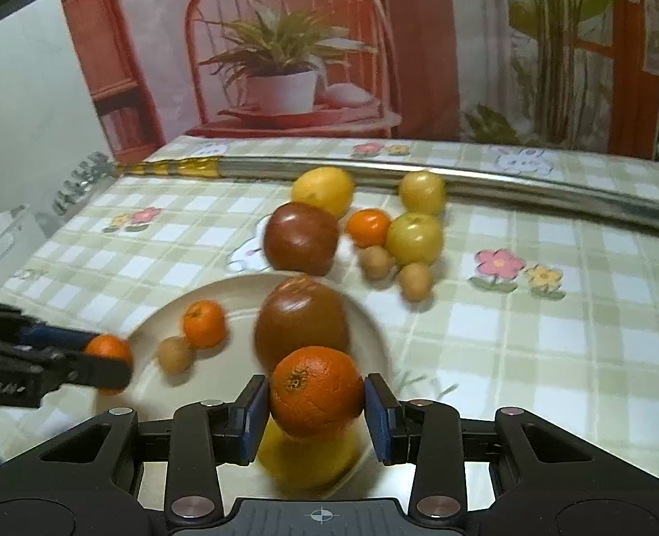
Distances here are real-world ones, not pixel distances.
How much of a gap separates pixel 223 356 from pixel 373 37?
618mm

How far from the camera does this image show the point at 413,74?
686 mm

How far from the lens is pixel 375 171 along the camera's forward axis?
0.445 metres

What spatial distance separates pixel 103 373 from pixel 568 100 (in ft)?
2.525

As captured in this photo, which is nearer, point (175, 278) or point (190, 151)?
point (175, 278)

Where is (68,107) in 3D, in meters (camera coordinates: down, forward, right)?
(-0.549, 1.133, -0.869)

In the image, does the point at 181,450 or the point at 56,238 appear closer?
the point at 181,450

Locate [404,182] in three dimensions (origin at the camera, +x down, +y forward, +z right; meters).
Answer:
(-0.081, 0.387, 0.071)

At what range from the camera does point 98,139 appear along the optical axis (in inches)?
46.01

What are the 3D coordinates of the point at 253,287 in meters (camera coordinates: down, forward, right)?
(0.016, 0.332, -0.061)

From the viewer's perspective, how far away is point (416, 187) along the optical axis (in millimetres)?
379

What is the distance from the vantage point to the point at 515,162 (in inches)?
18.57

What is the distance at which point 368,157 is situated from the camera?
52.9cm

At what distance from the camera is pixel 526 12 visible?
21.46 inches

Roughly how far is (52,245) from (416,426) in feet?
1.899

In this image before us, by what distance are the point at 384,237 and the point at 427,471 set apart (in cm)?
29.6

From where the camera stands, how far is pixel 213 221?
0.464m

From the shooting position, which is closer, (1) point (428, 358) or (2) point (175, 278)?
(1) point (428, 358)

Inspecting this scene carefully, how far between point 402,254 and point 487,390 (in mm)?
127

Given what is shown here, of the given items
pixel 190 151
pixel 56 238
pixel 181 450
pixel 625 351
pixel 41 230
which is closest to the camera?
pixel 181 450

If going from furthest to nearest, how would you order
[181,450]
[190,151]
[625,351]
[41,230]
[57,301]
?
[41,230] > [190,151] > [57,301] > [625,351] > [181,450]

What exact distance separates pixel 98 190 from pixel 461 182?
0.575 metres

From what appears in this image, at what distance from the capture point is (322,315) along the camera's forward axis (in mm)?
242
